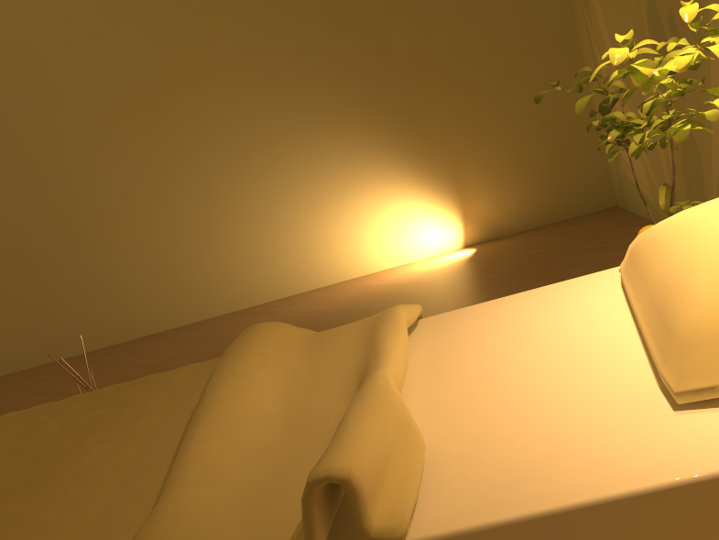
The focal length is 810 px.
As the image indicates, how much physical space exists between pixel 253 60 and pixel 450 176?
1.30 meters

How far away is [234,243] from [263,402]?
343cm

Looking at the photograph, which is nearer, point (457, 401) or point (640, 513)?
point (640, 513)

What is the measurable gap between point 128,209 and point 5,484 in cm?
348

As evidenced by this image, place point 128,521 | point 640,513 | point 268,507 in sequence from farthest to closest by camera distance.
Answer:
1. point 128,521
2. point 268,507
3. point 640,513

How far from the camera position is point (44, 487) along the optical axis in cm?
144

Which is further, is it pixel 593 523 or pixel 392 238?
pixel 392 238

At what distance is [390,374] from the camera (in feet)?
4.24

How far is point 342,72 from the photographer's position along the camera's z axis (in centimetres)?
464

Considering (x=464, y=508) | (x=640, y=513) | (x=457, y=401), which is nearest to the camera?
(x=640, y=513)

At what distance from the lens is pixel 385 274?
471 centimetres

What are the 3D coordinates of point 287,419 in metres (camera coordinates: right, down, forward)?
(-0.13, 0.27, 1.44)

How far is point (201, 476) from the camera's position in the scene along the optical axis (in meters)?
1.16

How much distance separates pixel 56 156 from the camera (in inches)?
189

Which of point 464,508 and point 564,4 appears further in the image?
point 564,4

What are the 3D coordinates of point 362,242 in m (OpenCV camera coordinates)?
(0.01, -0.16, 4.83)

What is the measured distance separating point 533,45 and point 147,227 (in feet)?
8.04

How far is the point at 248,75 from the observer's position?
4.66m

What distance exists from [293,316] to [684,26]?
7.48ft

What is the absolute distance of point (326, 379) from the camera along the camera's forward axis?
5.29 feet

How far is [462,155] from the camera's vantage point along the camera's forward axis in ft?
15.4

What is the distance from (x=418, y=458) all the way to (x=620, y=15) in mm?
3148

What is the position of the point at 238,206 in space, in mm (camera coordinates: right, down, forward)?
(-719, -375, 4811)
